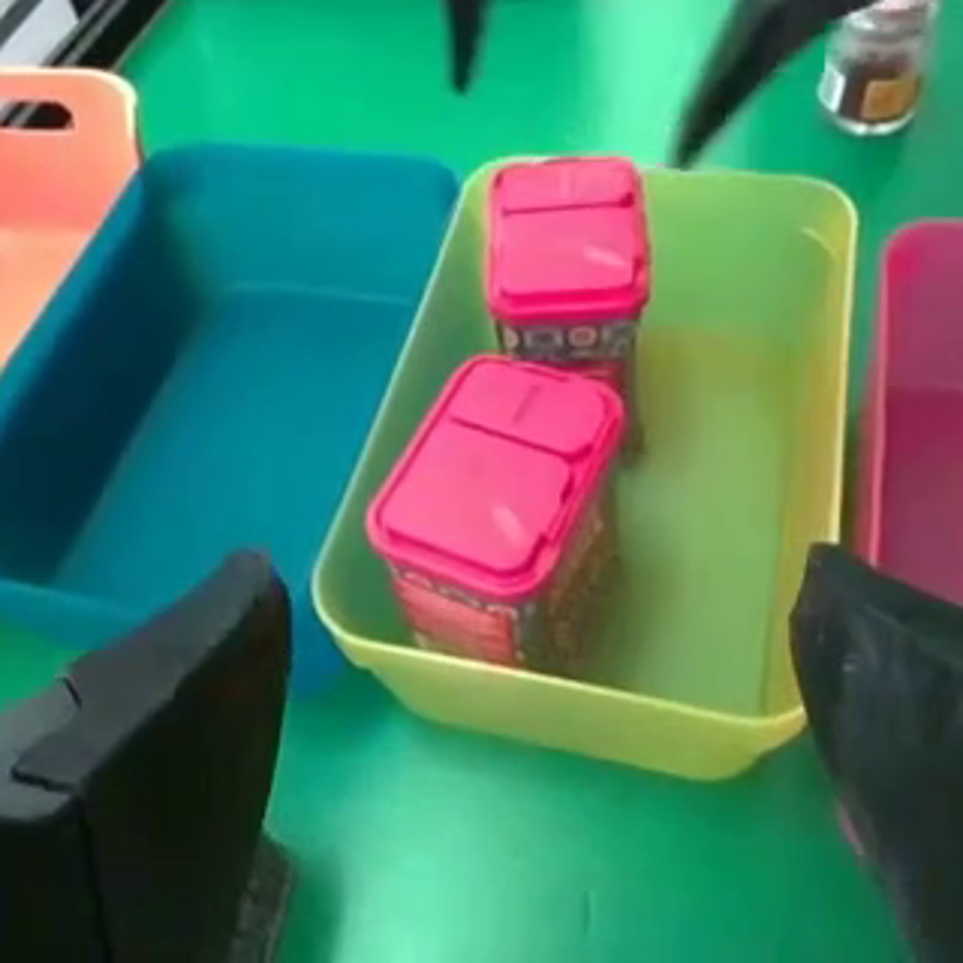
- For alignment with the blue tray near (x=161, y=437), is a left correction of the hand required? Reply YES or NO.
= YES
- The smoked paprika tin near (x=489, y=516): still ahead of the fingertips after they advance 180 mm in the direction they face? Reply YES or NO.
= NO
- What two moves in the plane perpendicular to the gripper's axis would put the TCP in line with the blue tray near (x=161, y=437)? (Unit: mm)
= left by 122, down by 75
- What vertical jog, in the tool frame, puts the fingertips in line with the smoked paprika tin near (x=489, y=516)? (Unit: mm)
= down by 45
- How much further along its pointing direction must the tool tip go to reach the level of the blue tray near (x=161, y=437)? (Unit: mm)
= 256
